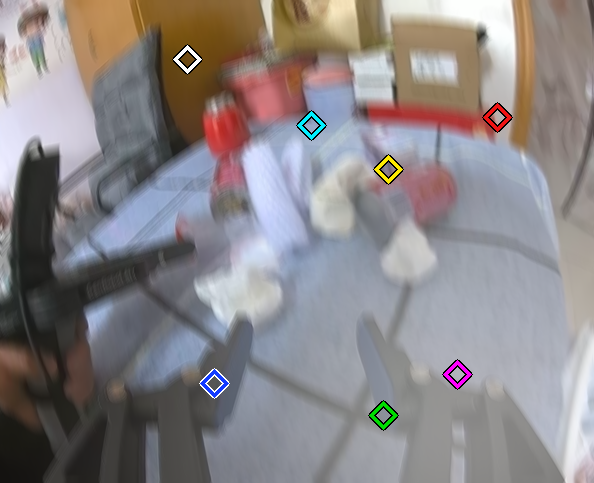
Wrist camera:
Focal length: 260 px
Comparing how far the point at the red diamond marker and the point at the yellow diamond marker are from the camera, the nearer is the point at the yellow diamond marker.
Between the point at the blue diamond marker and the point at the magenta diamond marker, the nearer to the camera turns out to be the point at the blue diamond marker.
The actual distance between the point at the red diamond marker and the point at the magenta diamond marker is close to 35.5 in.
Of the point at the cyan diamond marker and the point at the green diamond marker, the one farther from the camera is the point at the cyan diamond marker.
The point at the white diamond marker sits 25.2 in from the camera.
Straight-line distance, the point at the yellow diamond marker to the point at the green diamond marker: 8.7 in.
